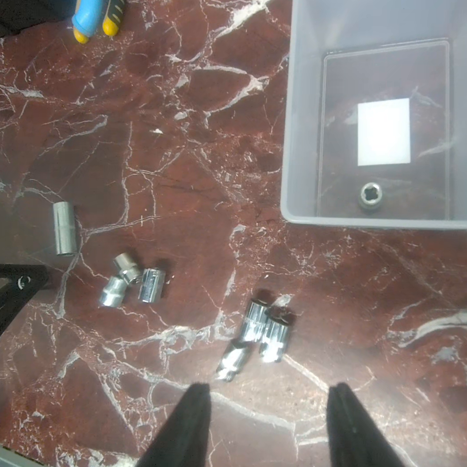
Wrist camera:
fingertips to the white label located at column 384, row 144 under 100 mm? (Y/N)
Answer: N
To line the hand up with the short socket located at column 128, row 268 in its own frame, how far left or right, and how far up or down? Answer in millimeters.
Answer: 121 to the left and 55 down
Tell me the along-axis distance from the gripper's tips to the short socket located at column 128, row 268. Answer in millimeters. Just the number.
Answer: 153
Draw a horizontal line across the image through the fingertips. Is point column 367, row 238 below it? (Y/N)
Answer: N
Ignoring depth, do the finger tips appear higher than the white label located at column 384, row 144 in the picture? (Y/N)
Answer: N
